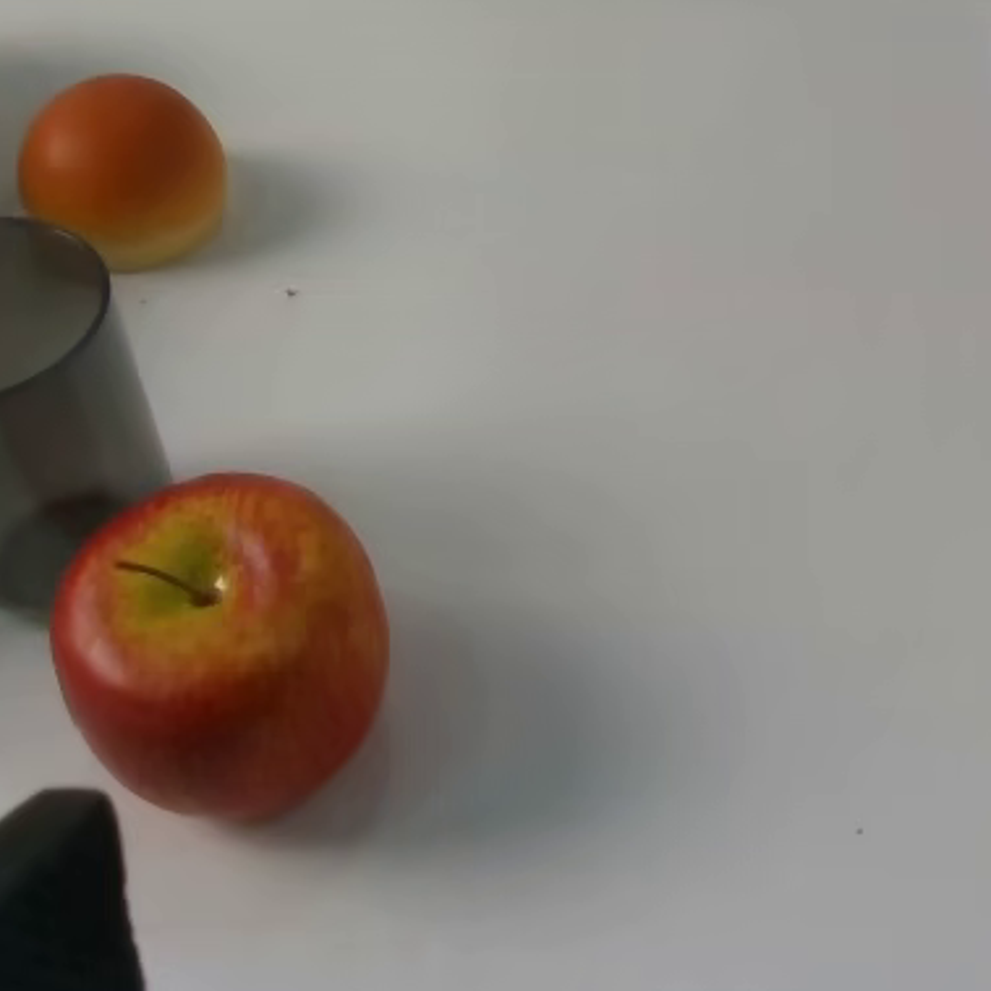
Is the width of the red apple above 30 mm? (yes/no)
Yes.
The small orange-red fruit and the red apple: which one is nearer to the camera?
The red apple.
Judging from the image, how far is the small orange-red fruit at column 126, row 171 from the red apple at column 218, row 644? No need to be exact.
About 218 mm.
